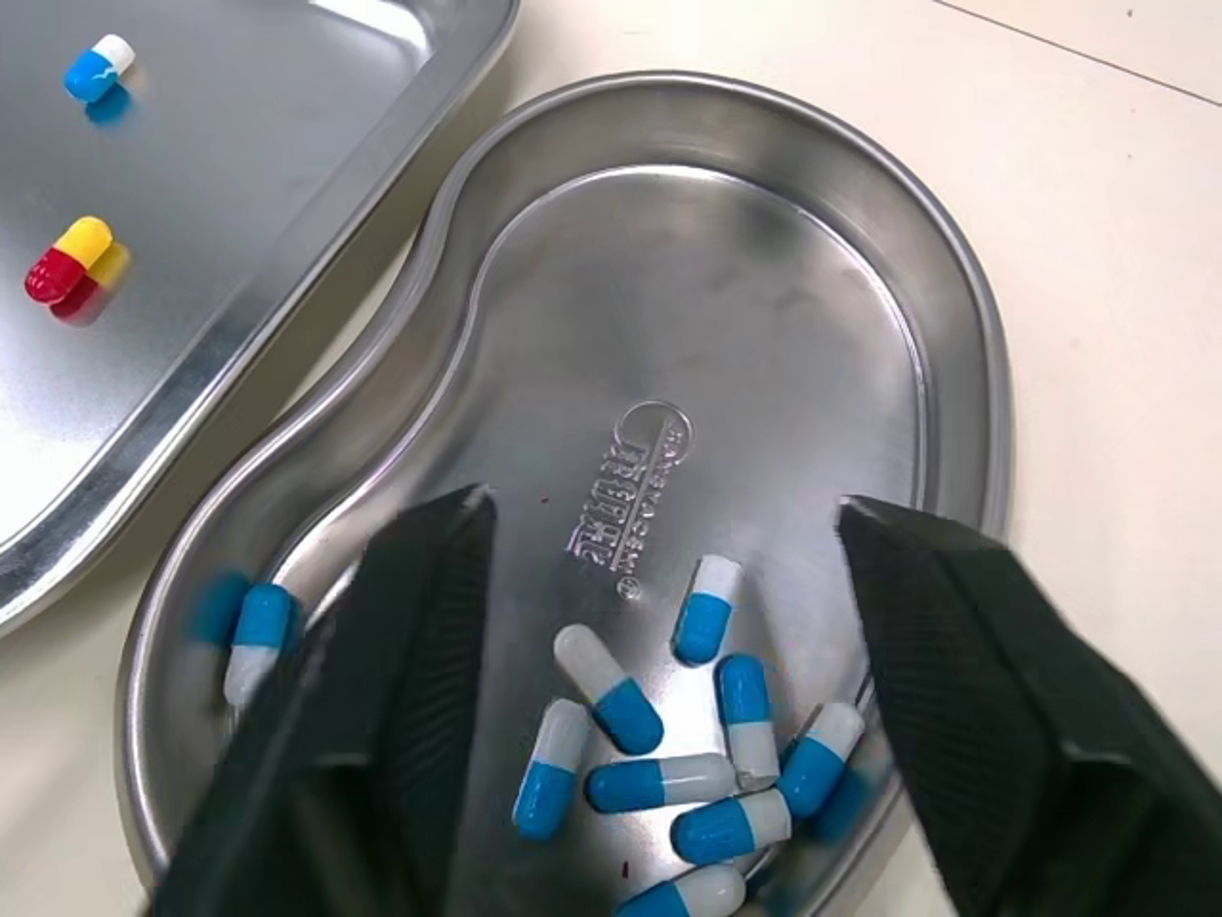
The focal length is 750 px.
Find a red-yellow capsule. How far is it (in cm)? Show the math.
Position in the image: (73, 253)
Endpoints: (34, 299), (101, 221)
Span in the image = sqrt((101 - 34)**2 + (299 - 221)**2) = 103 px
Real span ~ 2.2 cm
Distance from the camera = focal length * real span / span in the image = 750 * 2.2 / 103 = 16.0 cm
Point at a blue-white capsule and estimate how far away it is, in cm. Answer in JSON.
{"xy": [545, 793], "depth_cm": 11.5}
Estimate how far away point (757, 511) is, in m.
0.142
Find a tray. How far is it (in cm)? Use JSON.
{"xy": [676, 276], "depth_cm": 16.4}
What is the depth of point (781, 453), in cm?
14.7
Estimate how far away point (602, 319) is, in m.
0.158
